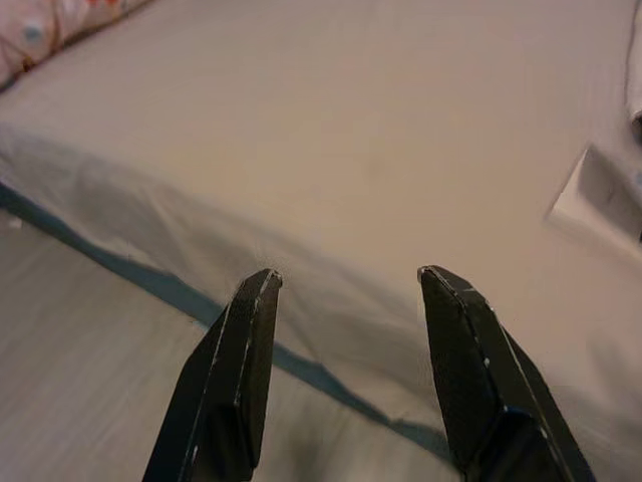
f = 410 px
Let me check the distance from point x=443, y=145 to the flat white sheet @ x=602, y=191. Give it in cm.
17.1 cm
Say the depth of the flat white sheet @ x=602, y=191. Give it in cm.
43.2 cm
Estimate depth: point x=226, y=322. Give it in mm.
83 mm
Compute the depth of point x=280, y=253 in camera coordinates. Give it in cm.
41.8 cm
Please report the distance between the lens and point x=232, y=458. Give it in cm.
7.2 cm
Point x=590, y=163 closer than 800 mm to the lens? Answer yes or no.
yes
